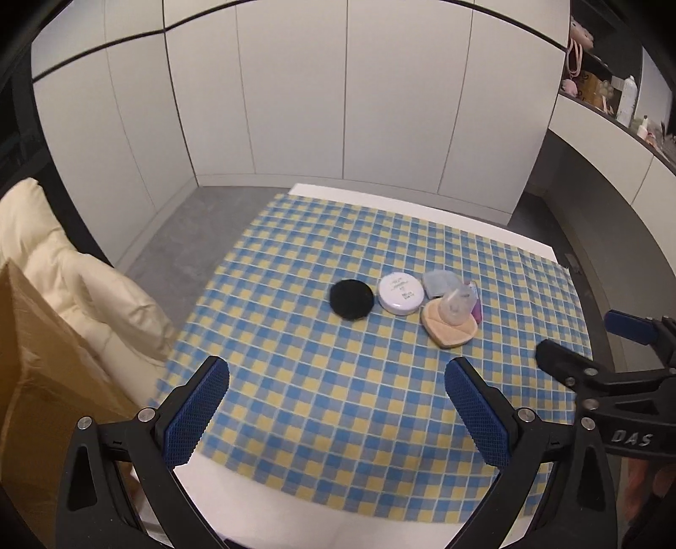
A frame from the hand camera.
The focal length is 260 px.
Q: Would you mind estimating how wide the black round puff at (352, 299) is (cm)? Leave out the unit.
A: 5.3
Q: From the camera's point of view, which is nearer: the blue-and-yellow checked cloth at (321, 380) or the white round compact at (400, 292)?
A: blue-and-yellow checked cloth
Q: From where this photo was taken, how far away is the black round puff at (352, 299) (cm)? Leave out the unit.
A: 30.0
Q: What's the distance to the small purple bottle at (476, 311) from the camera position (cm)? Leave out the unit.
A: 28.6
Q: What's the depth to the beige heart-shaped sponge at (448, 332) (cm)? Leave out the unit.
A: 26.7
